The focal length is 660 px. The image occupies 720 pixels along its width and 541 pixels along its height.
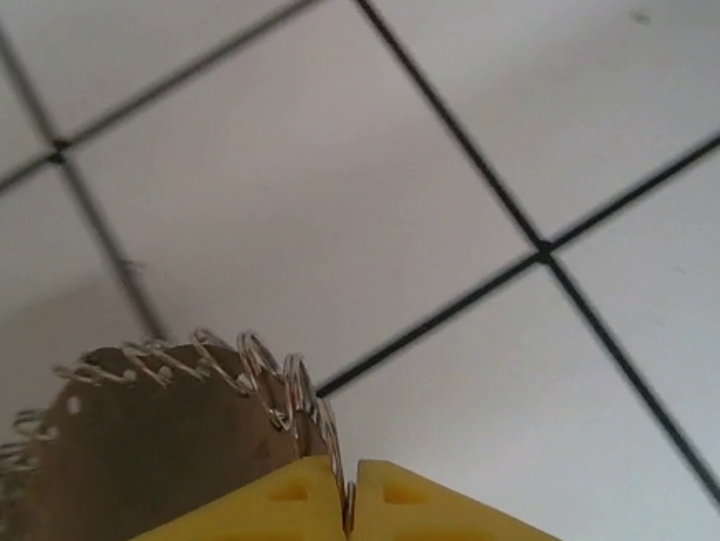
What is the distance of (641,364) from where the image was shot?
0.170 m

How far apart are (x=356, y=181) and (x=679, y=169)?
8.7 cm

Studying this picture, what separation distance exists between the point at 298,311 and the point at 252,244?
23 mm

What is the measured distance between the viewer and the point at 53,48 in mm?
194

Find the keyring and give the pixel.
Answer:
(138, 469)

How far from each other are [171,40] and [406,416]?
129mm

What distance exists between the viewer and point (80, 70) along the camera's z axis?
0.192 m

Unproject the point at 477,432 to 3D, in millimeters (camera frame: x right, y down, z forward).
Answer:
(30, 41, 168)

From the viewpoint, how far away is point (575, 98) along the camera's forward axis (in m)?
0.184

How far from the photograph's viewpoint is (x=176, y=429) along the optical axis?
12.2cm

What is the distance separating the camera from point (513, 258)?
0.578 ft

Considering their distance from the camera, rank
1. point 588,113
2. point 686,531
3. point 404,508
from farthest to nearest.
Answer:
point 588,113, point 686,531, point 404,508

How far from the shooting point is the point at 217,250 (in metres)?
0.180

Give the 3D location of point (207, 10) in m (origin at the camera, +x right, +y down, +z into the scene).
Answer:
(-0.046, -0.079, 0.194)

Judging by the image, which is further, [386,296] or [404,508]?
[386,296]

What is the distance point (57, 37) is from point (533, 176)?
0.149m

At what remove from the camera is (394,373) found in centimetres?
17.2

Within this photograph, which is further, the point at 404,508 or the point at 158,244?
the point at 158,244
